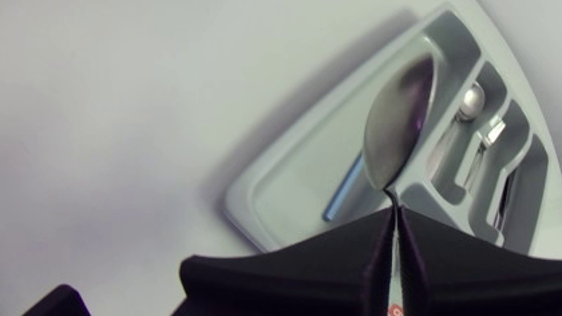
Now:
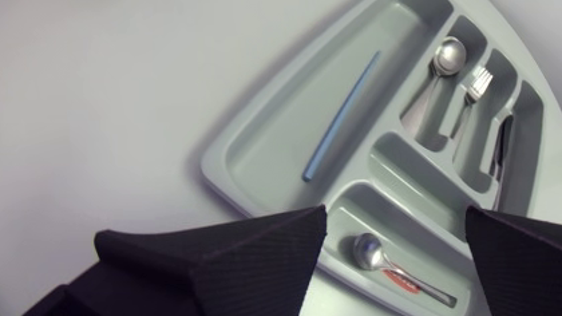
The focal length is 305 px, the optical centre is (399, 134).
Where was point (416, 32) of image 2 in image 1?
[442, 72]
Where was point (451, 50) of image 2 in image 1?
[471, 94]
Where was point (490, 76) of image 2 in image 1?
[503, 126]
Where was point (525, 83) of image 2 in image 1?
[535, 137]
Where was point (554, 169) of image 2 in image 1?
[549, 223]
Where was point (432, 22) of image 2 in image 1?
[457, 62]
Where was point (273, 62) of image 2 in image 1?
[302, 87]
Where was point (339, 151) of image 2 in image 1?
[361, 193]
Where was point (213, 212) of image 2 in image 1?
[229, 244]
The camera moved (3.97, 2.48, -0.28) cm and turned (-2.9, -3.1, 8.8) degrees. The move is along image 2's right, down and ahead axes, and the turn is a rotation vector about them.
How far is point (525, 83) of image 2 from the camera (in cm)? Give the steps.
Same point in image 1: (535, 137)
Lens distortion: too large to triangulate
Depth by eye ~ 41.7 cm
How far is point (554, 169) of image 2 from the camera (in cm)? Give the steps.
Same point in image 1: (549, 223)
Lens distortion: too large to triangulate
Depth by eye ~ 48.6 cm
